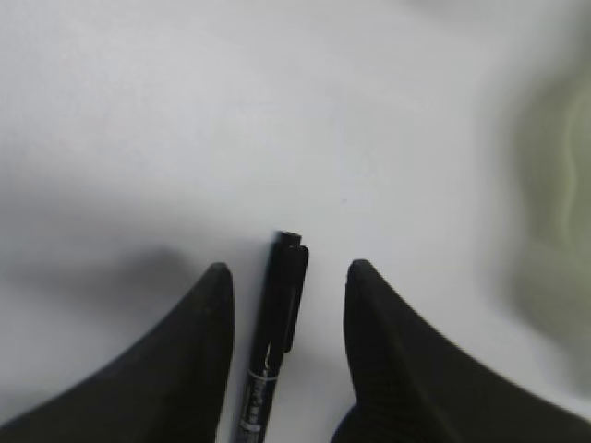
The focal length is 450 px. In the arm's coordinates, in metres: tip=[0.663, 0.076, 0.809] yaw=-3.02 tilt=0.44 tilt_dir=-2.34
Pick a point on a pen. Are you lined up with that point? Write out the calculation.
Pen: at (275, 333)
Spot straight below the gripper: (252, 261)
Error right in the picture ≈ 0.004 m
Error up in the picture ≈ -0.023 m
Picture right, in the arm's axes = (cos(yaw), sin(yaw)) = (cos(-3.02), sin(-3.02)) = (-0.993, -0.121)
Picture up, in the arm's axes = (-sin(yaw), cos(yaw)) = (0.121, -0.993)
Move = error right × picture right + error up × picture up = 0.004 × (-0.993, -0.121) + (-0.023) × (0.121, -0.993) = (-0.007, 0.022) m
New position = tip + move = (0.663, 0.076) + (-0.007, 0.022) = (0.656, 0.098) m
Distance to move = √((-0.007)² + 0.022²) = 0.023 m
Lined up (within 0.02 m)? 0.023 ≥ 0.02, so no
